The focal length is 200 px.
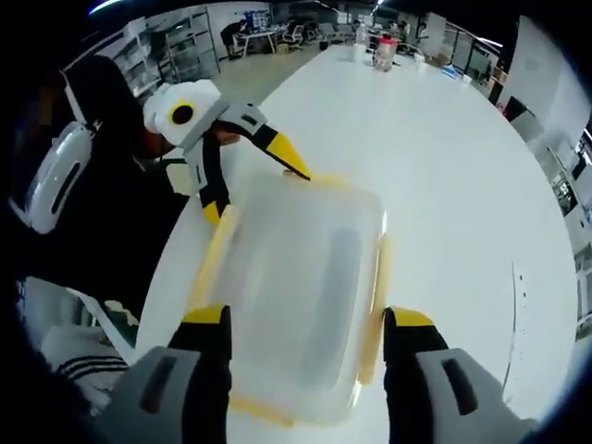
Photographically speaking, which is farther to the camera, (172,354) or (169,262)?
(169,262)

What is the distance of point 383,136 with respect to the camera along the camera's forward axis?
0.338m

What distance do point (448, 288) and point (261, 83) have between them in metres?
3.190

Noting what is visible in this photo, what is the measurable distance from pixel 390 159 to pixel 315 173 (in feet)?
0.449

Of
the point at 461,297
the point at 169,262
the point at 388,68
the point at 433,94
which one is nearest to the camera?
the point at 461,297

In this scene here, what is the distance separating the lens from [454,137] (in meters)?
0.357

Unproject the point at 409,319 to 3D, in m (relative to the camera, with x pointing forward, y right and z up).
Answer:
(0.086, 0.055, -0.051)

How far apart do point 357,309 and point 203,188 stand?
20.8cm

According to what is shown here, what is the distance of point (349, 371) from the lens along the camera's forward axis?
0.158 meters

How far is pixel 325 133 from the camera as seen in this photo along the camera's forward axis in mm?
340

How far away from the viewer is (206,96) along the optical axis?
0.148m

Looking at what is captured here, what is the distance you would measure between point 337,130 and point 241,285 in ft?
1.034

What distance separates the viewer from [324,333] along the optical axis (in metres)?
0.181

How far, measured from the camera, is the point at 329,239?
235mm

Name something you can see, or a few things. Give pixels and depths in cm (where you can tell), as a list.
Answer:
- white table [462, 184]: 27.7 cm
- translucent storage box [296, 278]: 21.2 cm
- bottle [384, 50]

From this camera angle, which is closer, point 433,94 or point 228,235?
point 228,235

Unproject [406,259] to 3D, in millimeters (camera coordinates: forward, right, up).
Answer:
(217, 123, -43)

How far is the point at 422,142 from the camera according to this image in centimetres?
33.3
